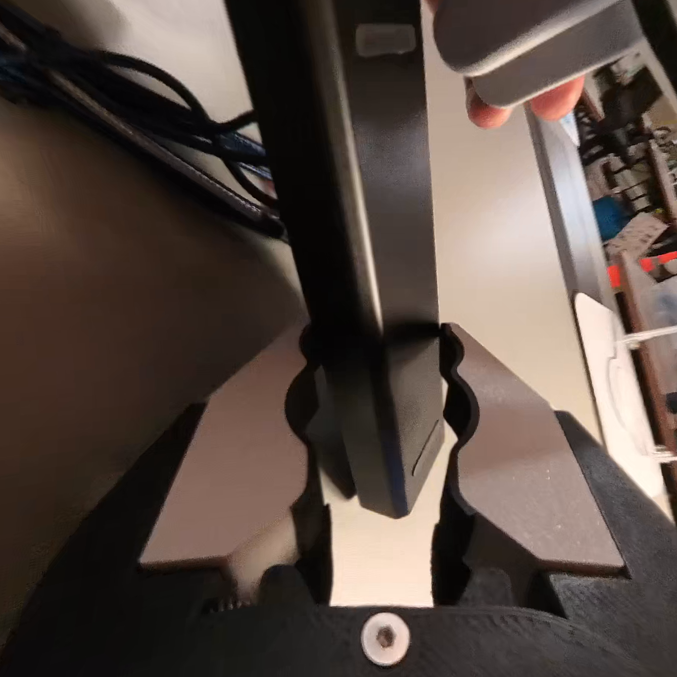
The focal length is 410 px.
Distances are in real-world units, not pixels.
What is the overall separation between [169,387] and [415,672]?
11.2cm

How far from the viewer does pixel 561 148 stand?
554mm

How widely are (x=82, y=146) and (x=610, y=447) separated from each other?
444 millimetres

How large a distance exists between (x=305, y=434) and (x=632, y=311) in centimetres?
167.3

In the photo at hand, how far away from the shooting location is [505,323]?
0.298 metres

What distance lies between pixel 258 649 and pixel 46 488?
0.088 metres

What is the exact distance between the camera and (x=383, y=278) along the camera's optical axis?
4.01 inches

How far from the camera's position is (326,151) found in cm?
8.3

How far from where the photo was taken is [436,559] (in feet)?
0.600

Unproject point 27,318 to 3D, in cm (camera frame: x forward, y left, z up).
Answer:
(12.0, 8.1, 0.5)

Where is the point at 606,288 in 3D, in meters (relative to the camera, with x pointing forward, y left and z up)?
(0.521, -0.370, 0.068)

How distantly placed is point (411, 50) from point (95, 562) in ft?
0.383

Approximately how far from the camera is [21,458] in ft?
0.359

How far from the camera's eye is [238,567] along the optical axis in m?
0.064

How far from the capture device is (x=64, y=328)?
124 millimetres

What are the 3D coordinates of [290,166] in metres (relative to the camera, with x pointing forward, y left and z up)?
(0.089, 0.009, 0.036)

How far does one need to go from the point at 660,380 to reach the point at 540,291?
1.369 m

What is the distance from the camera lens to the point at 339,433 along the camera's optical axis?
171 millimetres
